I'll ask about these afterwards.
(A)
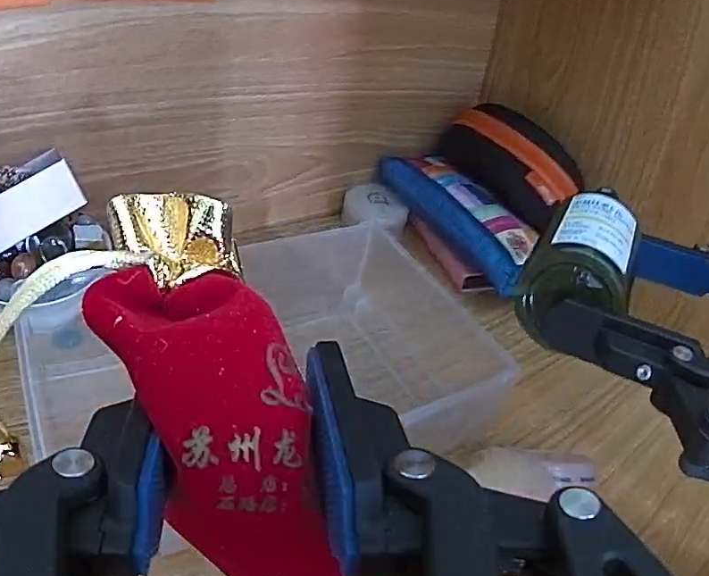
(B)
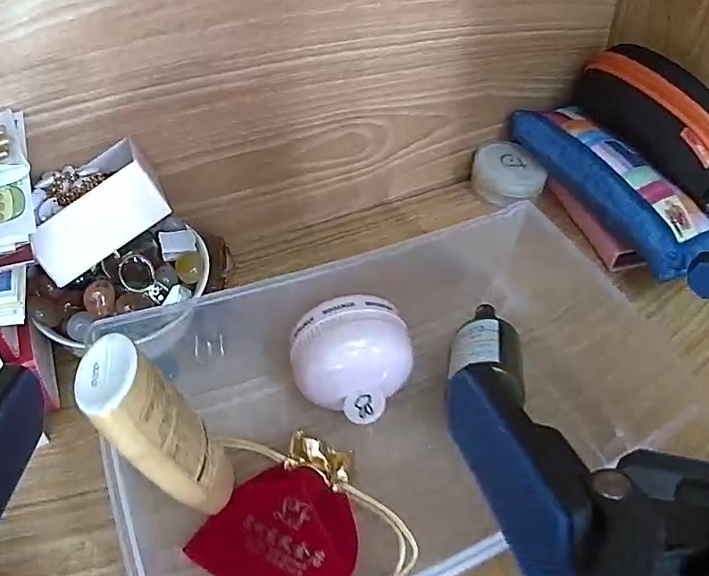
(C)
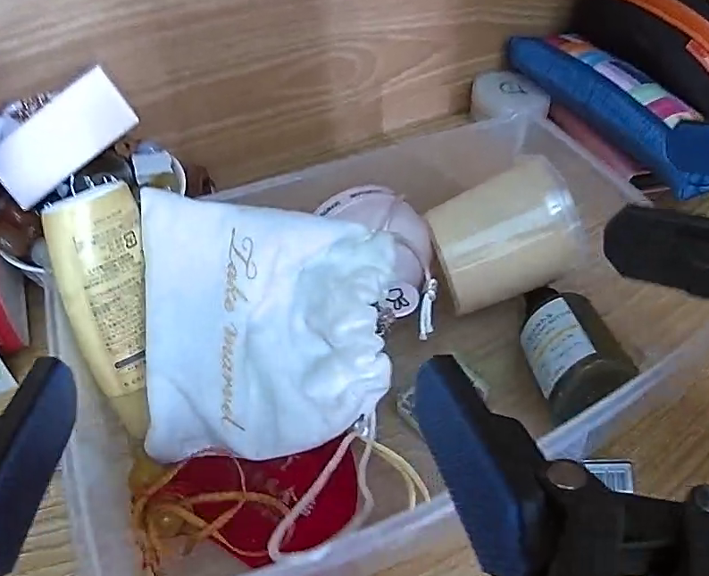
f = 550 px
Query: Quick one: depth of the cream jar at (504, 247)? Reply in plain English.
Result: That's 240 mm.
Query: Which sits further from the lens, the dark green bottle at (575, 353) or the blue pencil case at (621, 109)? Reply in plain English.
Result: The blue pencil case.
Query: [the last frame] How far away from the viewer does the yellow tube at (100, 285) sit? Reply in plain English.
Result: 185 mm from the camera.
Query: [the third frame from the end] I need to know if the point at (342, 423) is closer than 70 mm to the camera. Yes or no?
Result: no
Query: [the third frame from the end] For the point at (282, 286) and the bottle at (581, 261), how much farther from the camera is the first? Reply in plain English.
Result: Estimated 225 mm.
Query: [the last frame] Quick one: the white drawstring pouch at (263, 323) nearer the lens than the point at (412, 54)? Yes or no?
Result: yes
